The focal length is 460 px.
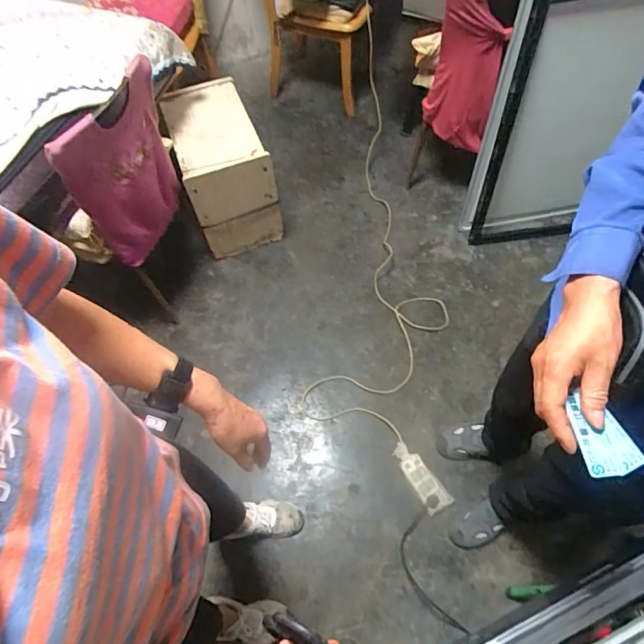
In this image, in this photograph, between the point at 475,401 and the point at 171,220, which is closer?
the point at 171,220

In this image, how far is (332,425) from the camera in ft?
4.975

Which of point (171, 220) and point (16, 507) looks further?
point (171, 220)

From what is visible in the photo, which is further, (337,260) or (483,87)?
(337,260)

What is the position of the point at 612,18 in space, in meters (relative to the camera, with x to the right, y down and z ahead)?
(0.784, -0.818, 1.230)

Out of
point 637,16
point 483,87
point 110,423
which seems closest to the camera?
point 110,423

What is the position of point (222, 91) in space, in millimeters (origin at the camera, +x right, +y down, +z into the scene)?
(-349, -810, 1604)

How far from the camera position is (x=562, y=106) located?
1.517 meters

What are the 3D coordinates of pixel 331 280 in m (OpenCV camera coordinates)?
(0.037, -0.156, 1.713)

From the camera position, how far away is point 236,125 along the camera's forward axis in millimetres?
1513

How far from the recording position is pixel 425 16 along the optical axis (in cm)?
142.6

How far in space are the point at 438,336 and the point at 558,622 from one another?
3.466 feet

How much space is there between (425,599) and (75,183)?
141.5cm

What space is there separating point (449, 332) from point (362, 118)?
1.114 metres

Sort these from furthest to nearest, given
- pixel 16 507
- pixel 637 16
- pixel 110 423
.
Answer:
pixel 637 16
pixel 110 423
pixel 16 507

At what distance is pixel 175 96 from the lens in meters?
1.563

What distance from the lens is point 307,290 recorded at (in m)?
1.663

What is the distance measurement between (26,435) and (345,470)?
1254 mm

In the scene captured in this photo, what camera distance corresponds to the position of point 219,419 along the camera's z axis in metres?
0.585

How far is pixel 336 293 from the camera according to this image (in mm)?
1717

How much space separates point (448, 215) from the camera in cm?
183.9

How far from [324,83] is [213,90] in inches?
34.11

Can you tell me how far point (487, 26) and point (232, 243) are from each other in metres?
1.063
